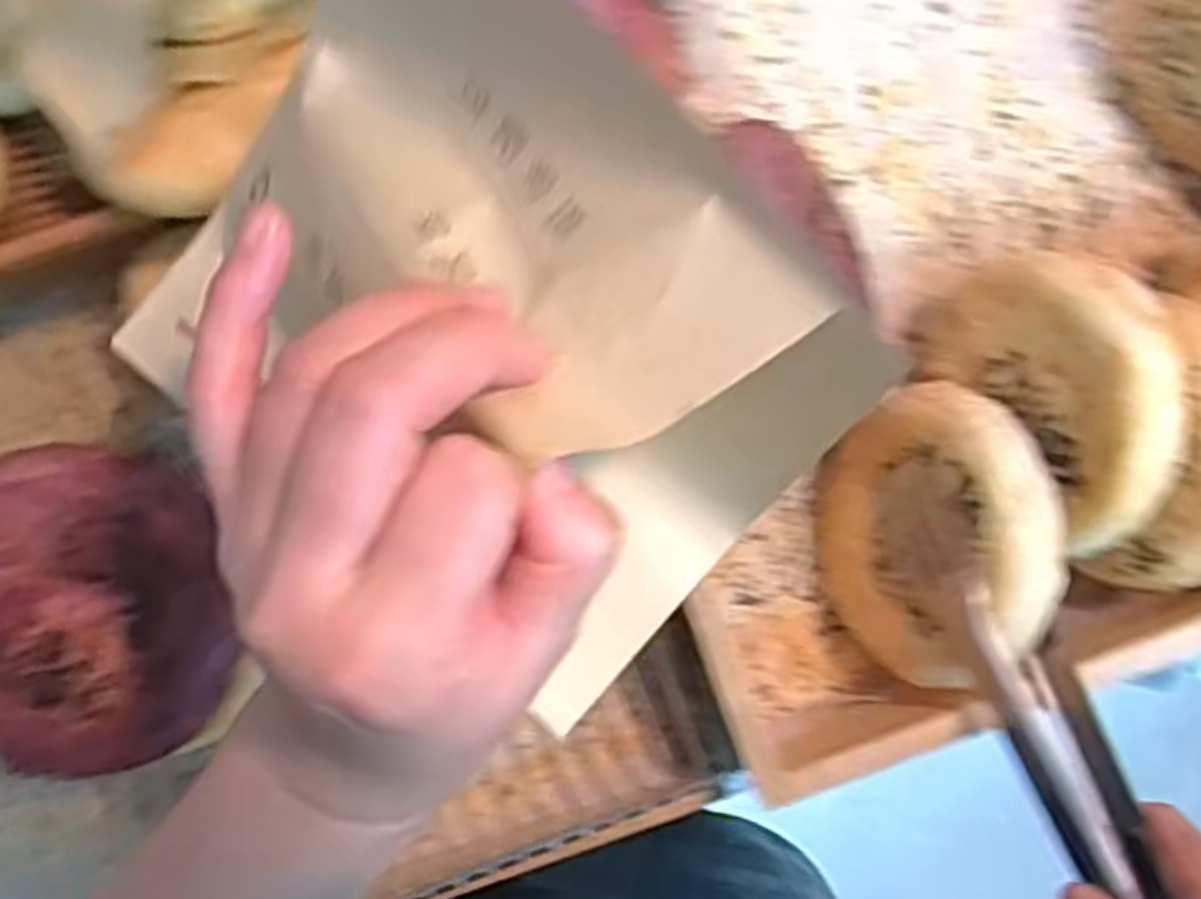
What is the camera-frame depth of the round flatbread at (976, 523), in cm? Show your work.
Edges: (939, 383), (939, 691)
Real span across the view ~ 12.6 cm
Apparent span = 691 - 383 = 308 px
Focal length ~ 1100 px
Distance = focal length * real span / apparent span = 1100 * 12.6 / 308 = 45.0 cm
